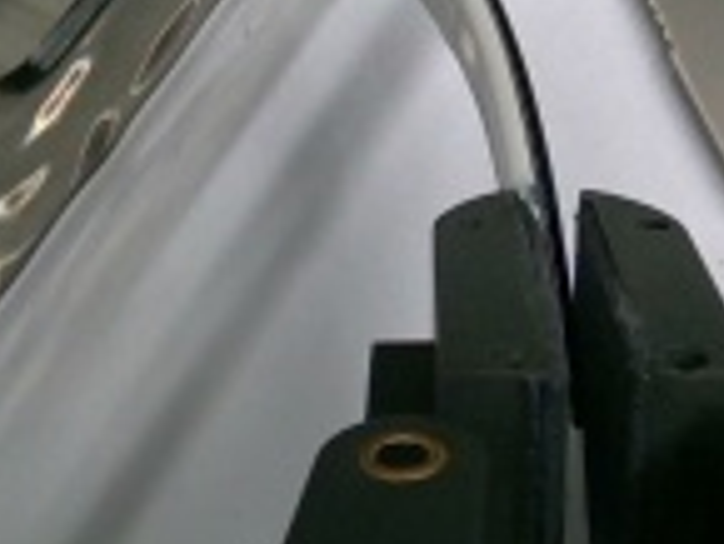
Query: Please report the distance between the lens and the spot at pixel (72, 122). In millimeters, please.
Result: The depth is 137 millimeters.
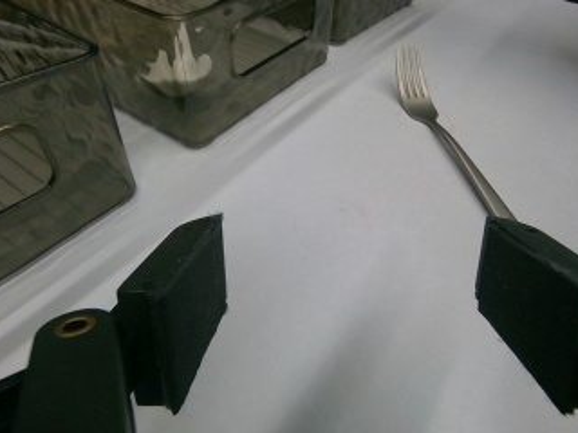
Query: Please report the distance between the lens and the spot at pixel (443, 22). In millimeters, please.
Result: The depth is 379 millimeters.
